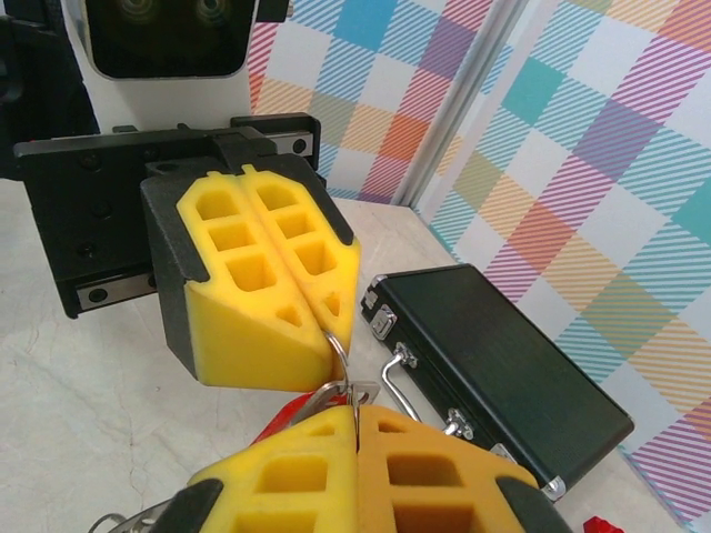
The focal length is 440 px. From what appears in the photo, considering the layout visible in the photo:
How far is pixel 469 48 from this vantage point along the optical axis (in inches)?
31.07

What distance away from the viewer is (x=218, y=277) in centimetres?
10.2

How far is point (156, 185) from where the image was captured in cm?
11.6

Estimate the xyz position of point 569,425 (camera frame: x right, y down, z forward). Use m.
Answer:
(0.230, 0.166, 0.454)

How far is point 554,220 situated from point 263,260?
0.675 metres

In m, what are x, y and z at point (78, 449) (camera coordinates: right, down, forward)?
(-0.202, 0.134, 0.321)

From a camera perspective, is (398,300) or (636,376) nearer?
(398,300)

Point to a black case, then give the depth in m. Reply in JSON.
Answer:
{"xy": [500, 368], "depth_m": 0.487}

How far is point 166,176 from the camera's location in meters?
0.122

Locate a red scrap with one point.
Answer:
(288,415)

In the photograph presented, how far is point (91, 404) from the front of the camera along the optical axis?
349 mm

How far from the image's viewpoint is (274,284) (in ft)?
0.352

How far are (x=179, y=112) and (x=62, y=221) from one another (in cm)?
5.2

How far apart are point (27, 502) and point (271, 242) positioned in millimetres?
303

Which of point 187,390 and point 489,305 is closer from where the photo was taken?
point 187,390

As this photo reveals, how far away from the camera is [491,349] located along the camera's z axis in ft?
1.672

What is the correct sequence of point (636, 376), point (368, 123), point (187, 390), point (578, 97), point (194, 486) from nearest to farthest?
point (194, 486), point (187, 390), point (636, 376), point (578, 97), point (368, 123)

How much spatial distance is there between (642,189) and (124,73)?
652 mm

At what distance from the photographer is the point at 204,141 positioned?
5.43 inches
